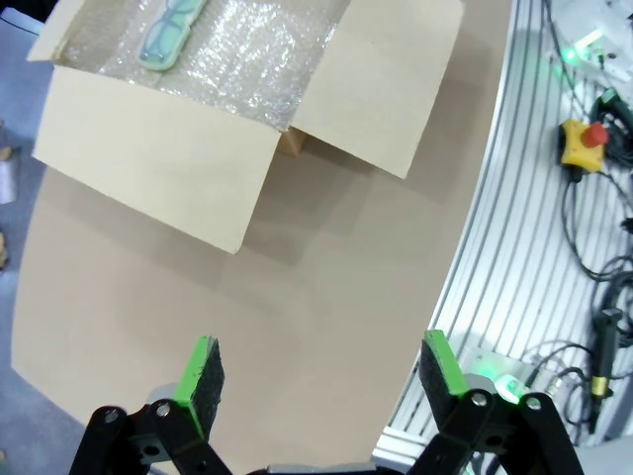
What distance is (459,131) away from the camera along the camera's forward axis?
0.408 meters

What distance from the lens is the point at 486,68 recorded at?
1.337 feet

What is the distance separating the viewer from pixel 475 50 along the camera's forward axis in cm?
40.9

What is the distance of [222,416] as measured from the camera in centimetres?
41.3

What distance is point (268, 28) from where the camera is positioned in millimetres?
416

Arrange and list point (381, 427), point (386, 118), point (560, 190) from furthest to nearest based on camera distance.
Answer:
point (560, 190), point (381, 427), point (386, 118)

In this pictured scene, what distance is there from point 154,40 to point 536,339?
2.498 ft

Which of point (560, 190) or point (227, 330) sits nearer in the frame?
point (227, 330)

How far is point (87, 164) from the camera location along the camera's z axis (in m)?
0.353

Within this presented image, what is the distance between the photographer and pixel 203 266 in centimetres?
41.9

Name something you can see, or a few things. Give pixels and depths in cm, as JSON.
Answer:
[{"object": "ribbed aluminium rail", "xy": [514, 247], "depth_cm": 54.0}, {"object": "yellow stop box", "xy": [582, 141], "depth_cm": 48.1}]

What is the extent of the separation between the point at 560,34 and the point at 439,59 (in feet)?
1.655

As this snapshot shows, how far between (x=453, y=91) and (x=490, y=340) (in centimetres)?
39.3

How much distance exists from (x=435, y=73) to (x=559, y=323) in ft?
1.589

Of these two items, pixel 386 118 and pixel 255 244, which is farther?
pixel 255 244

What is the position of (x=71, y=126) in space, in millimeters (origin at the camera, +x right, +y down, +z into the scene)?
(-297, -142, 349)

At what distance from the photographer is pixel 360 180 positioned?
413 mm

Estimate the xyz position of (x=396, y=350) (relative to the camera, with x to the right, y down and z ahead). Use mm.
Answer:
(95, 127, 404)
